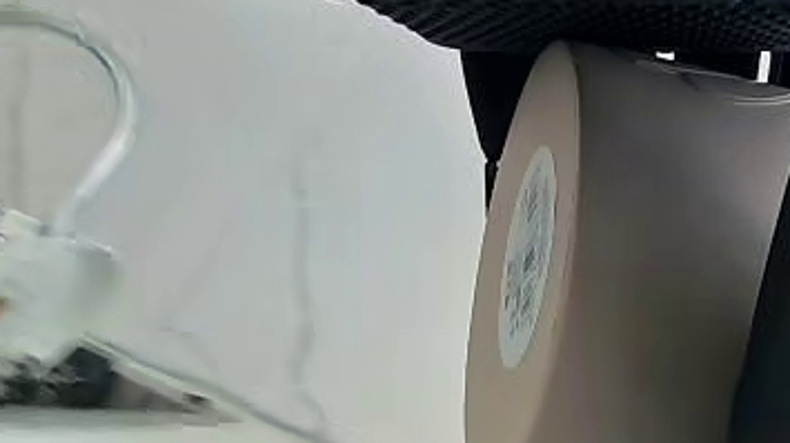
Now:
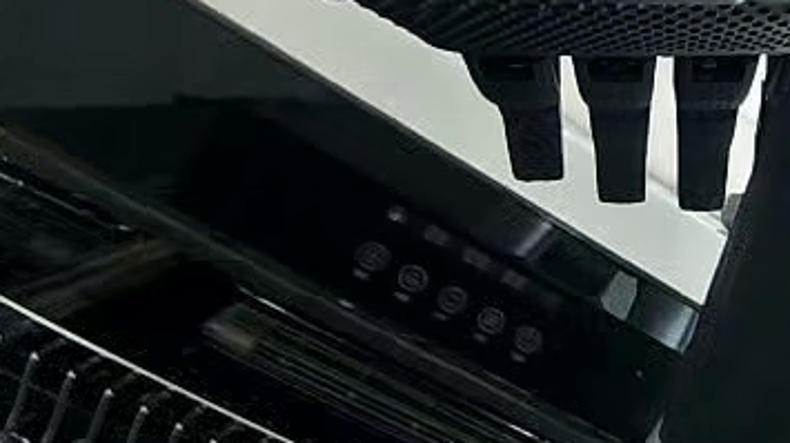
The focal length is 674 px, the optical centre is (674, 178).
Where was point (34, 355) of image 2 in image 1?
out of view
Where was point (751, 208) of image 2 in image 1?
on the gripper
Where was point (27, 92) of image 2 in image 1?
out of view
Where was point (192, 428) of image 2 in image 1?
out of view
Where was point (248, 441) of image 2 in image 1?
out of view
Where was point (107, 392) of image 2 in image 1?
out of view
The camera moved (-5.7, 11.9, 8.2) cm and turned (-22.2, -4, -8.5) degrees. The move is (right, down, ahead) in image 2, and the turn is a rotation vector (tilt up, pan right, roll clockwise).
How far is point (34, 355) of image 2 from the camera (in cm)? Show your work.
In image 1: out of view, so can't triangulate
Estimated depth ≈ 37.7 cm
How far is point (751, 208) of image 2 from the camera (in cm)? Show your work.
In image 1: it moves with the camera, so can't triangulate
Estimated depth ≈ 7.4 cm
